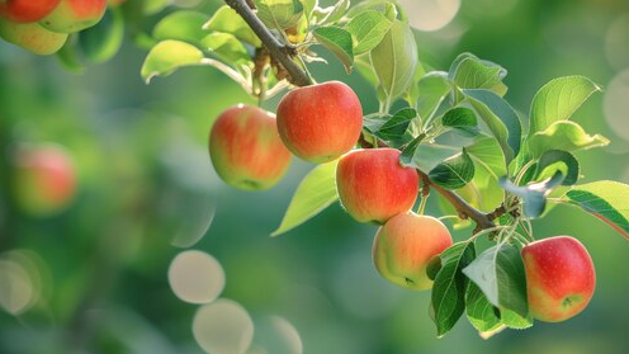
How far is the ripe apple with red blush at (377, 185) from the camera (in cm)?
231.6
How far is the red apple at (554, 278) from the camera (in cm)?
227.4
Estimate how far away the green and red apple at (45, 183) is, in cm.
463.0
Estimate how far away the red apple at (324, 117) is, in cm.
232.4
